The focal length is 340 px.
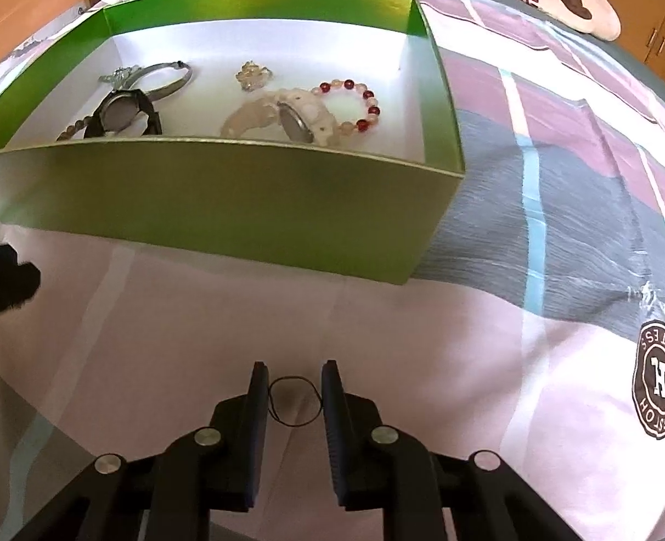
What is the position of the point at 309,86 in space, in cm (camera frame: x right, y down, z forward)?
(-1.4, -13.6, 22.4)

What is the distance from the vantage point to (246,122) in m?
0.173

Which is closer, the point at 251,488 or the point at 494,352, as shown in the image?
the point at 251,488

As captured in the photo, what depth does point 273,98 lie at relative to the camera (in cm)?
16.6

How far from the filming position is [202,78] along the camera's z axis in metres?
0.226

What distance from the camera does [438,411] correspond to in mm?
129

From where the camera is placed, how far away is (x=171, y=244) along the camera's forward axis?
0.151 meters

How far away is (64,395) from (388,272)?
6.43 inches

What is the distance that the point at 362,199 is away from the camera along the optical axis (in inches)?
4.21

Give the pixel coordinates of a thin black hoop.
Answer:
(294,403)

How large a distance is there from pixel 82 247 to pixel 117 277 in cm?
3.6

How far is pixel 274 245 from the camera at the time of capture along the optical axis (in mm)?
139

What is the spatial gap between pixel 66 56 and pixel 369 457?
33.1cm

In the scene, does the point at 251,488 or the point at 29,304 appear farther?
the point at 29,304

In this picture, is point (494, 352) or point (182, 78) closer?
point (494, 352)

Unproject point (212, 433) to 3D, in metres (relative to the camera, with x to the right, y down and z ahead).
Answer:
(-0.029, 0.041, 0.073)

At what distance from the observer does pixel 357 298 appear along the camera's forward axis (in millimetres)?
149

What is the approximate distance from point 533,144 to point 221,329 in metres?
0.253
